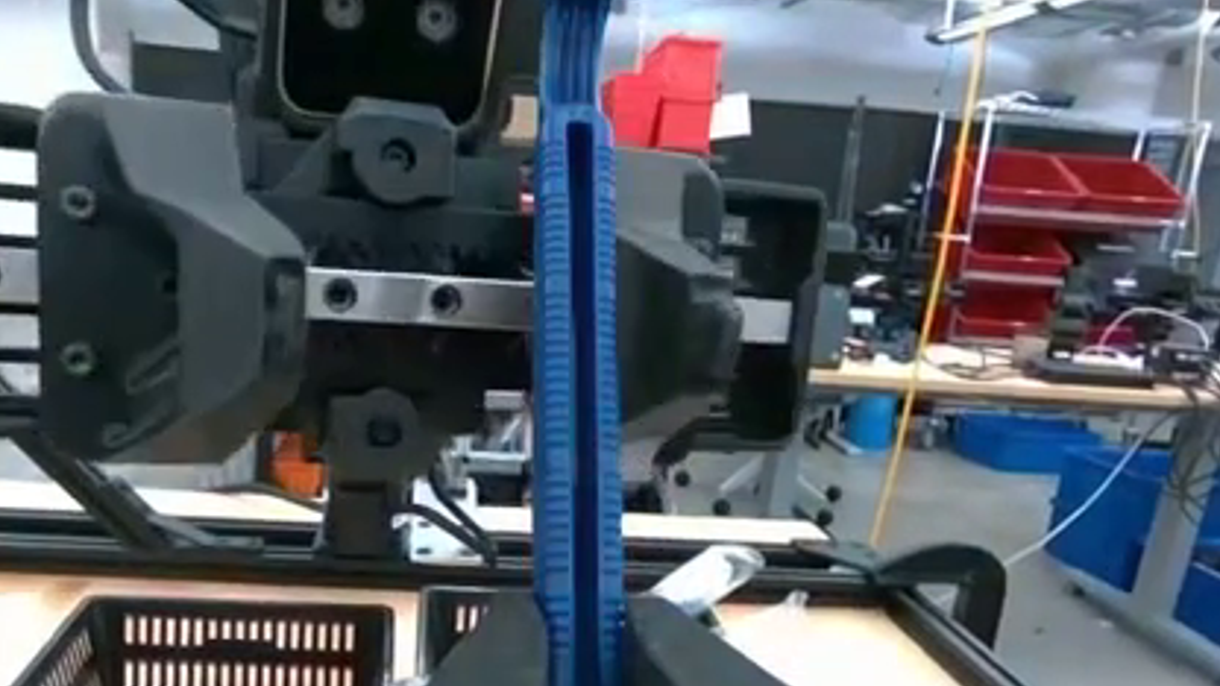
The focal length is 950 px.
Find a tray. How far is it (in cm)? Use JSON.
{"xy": [145, 655], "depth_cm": 47.4}
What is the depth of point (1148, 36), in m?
4.668
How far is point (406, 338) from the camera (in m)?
0.183
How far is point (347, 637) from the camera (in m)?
0.484
